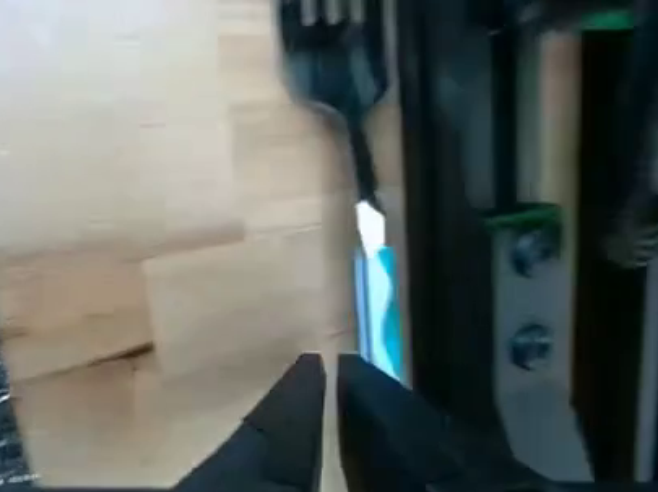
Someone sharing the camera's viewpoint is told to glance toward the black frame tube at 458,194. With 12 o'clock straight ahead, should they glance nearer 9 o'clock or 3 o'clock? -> 3 o'clock
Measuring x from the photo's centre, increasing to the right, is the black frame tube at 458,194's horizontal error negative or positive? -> positive
